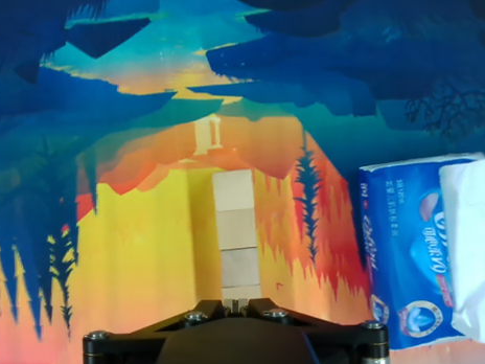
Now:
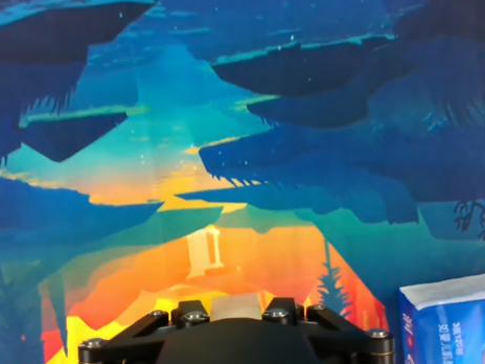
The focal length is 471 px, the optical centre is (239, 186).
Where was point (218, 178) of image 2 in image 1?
[221, 76]
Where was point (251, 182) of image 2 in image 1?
[246, 80]
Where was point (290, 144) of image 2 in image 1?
[277, 50]
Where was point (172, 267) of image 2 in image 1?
[182, 145]
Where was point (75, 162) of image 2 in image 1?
[108, 58]
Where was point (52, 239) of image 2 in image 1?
[88, 119]
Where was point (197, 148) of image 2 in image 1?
[204, 50]
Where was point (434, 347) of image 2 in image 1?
[382, 199]
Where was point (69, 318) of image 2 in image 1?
[99, 184]
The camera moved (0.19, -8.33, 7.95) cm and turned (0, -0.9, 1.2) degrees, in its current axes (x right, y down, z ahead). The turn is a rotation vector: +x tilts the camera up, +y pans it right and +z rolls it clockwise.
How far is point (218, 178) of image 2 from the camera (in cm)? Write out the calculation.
Same point in image 1: (221, 76)
Lens distortion: small
Corrected for the turn = (221, 76) rotated by (0, 0.9, -1.2) degrees = (226, 76)
Disparity in y = 76 - 178 = -102 px
Pixels from centre = 76 - 186 = -110 px
Depth = (focal length * move down - pixels from centre * move ahead) / disparity = (471 * (-8.33) - (-110) * 7.95) / (-102) = (-3923.43 - (-874.5)) / (-102) = -3048.93 / (-102) = 29.9 cm
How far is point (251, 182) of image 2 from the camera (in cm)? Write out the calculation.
Same point in image 1: (246, 80)
Lens distortion: small
Corrected for the turn = (246, 80) rotated by (0, 0.9, -1.2) degrees = (251, 80)
Disparity in y = 80 - 182 = -102 px
Pixels from centre = 80 - 186 = -106 px
Depth = (focal length * move down - pixels from centre * move ahead) / disparity = (471 * (-8.33) - (-106) * 7.95) / (-102) = (-3923.43 - (-842.7)) / (-102) = -3080.73 / (-102) = 30.2 cm
